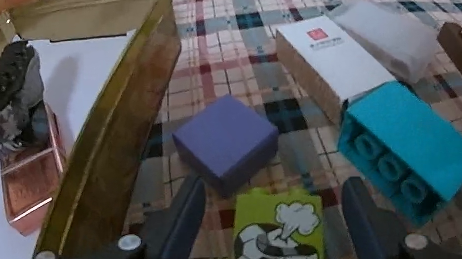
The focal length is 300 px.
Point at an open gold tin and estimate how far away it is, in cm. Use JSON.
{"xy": [118, 115], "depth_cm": 12.5}
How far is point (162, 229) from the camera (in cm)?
7.9
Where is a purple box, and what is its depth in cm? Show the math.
Pixel: (227, 140)
Endpoints: (197, 113), (257, 172)
Size in the image = sqrt((257 - 197)^2 + (172 - 113)^2) = 84 px
Real size: about 4.1 cm
Depth = focal length * real size / size in the image = 300 * 4.1 / 84 = 14.6 cm
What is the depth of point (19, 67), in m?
0.118
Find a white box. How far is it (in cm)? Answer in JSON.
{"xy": [330, 61], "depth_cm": 16.8}
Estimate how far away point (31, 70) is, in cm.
12.8
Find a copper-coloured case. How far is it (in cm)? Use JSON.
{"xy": [29, 189], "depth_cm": 11.1}
